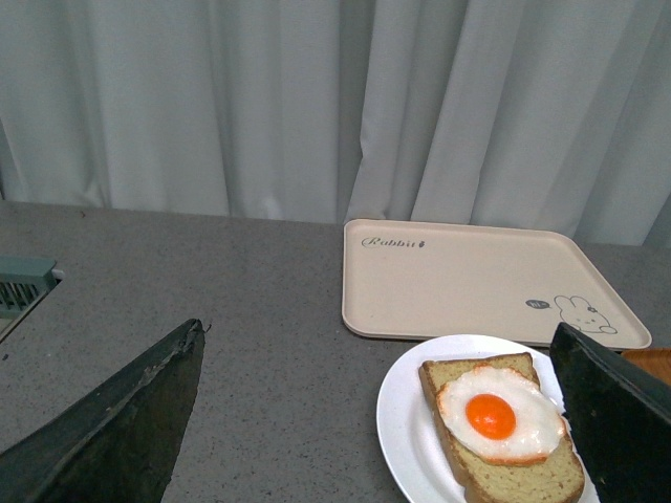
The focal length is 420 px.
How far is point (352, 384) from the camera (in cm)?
42.7
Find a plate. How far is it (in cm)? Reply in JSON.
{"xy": [404, 420], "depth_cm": 37.3}
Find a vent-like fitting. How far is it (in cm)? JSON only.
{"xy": [21, 286], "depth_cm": 53.3}
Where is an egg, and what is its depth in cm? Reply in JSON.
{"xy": [498, 418], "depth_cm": 35.1}
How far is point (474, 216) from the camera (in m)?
0.702
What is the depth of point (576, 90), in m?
0.571
